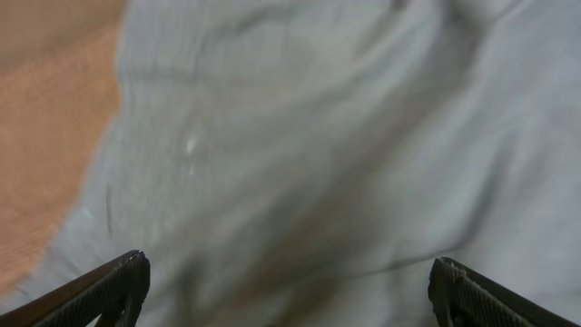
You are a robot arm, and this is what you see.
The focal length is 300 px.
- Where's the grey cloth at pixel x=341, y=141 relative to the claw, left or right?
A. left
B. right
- B
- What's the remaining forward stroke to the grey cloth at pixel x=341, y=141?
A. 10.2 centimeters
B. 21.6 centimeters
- A
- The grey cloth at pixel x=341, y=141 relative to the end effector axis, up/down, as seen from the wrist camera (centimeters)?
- Up by 0.4 centimeters.
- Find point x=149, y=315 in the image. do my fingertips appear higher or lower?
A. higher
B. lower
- A
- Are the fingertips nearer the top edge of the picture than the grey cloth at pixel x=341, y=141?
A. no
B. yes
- A
